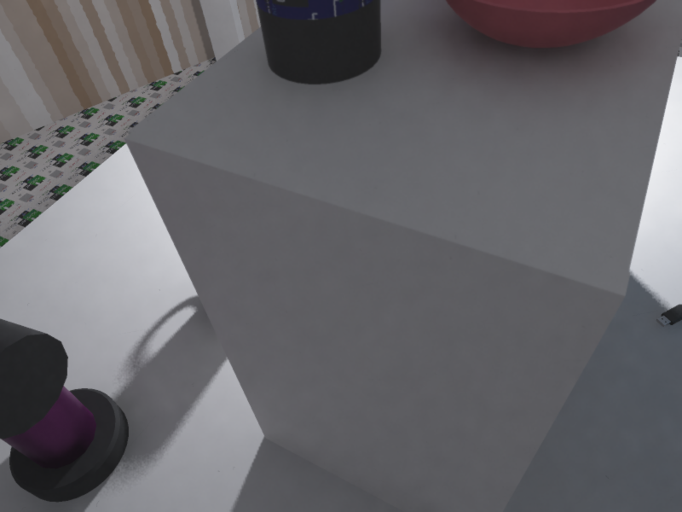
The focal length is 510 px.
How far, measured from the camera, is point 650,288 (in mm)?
723

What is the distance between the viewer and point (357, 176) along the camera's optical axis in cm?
25.8

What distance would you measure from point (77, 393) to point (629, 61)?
0.669 meters

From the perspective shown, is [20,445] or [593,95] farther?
[20,445]

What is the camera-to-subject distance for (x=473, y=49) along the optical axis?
33.2cm

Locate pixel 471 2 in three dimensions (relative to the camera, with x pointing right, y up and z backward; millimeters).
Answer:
(75, 144, -293)

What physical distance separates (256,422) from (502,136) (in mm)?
493

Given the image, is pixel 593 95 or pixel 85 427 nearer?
pixel 593 95

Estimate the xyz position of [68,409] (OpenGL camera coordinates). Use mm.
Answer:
(-295, -166, -557)

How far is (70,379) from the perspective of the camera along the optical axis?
697mm

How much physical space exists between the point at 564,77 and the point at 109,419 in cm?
59.7

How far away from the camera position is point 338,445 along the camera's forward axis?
50.6cm

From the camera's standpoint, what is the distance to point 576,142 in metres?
0.262

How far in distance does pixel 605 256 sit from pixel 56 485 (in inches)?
23.99

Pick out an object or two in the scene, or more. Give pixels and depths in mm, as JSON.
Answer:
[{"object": "plug", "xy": [671, 316], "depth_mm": 683}]

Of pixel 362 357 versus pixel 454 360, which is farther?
pixel 362 357

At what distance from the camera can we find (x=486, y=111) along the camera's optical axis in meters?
0.286

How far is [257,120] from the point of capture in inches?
11.69
